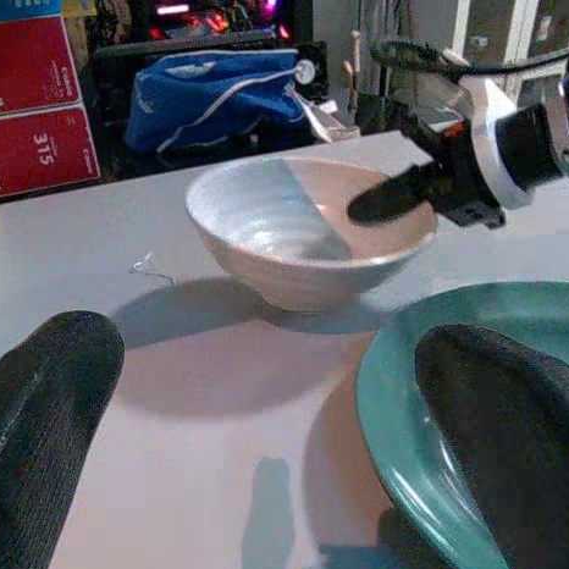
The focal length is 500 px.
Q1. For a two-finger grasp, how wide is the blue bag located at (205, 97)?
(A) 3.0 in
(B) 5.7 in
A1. (B) 5.7 in

